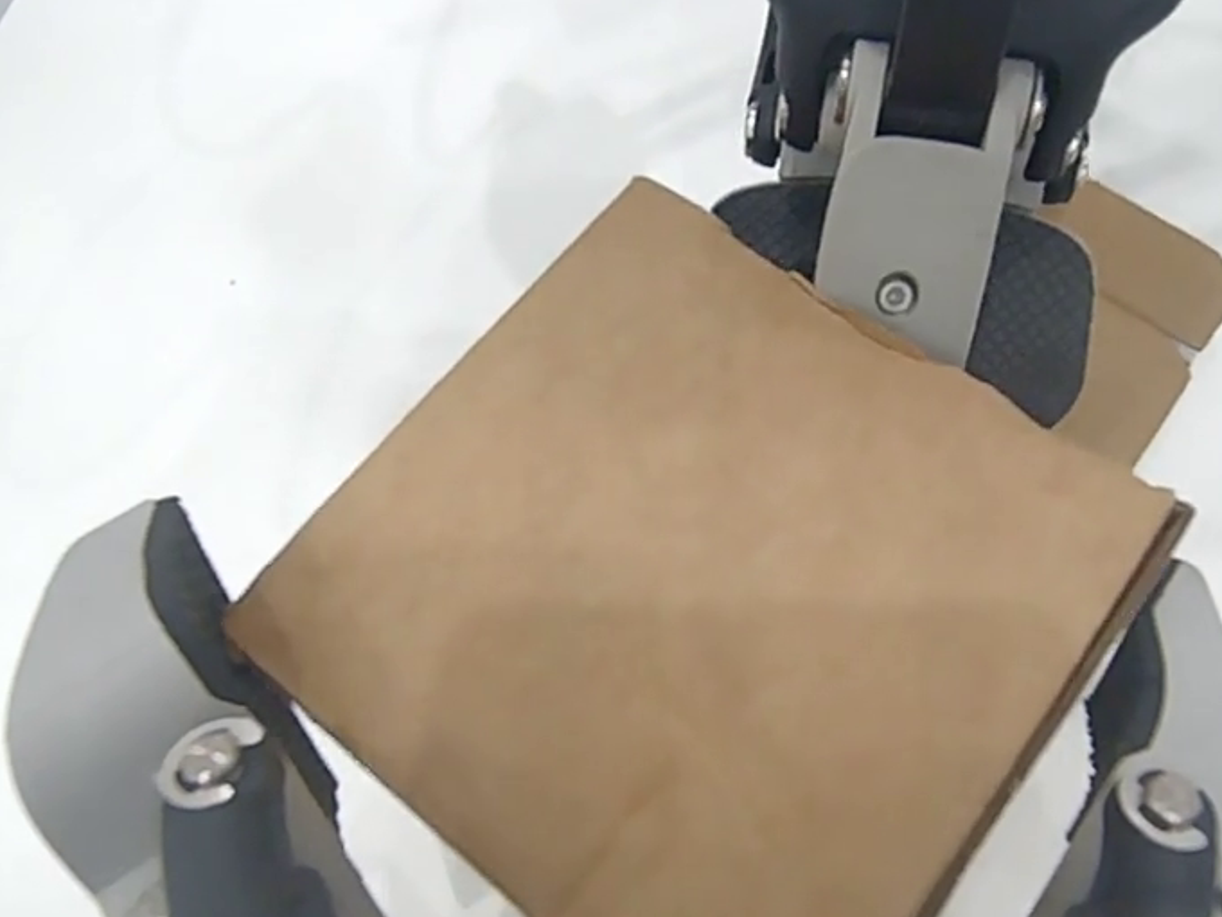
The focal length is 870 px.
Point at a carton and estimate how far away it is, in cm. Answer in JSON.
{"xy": [723, 801], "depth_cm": 8.4}
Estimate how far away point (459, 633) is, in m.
0.093
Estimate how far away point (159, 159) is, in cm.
23.9
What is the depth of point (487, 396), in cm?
10.6
